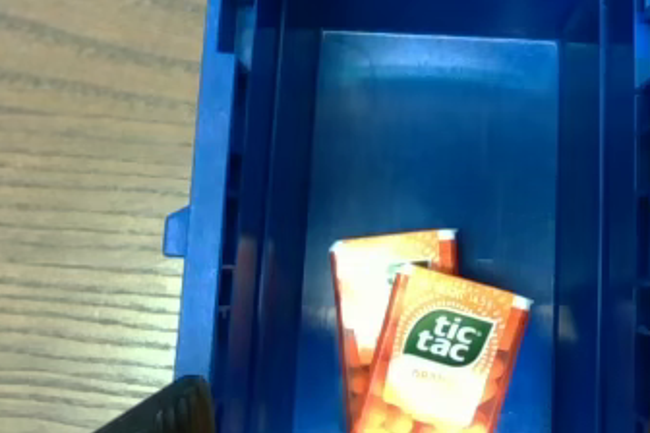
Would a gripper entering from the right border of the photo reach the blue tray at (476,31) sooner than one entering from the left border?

Yes

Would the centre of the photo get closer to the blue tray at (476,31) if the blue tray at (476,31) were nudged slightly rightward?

No

